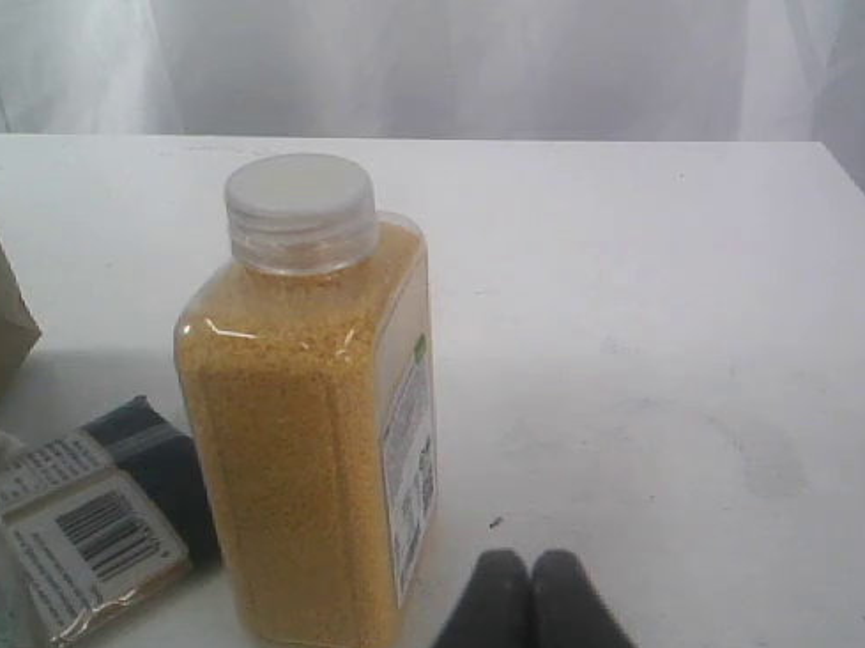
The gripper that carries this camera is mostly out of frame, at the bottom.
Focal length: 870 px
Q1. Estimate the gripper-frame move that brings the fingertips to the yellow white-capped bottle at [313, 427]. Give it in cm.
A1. left: 5.6 cm, down: 2.1 cm, forward: 12.2 cm

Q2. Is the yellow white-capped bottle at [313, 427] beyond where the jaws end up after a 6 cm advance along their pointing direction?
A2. yes

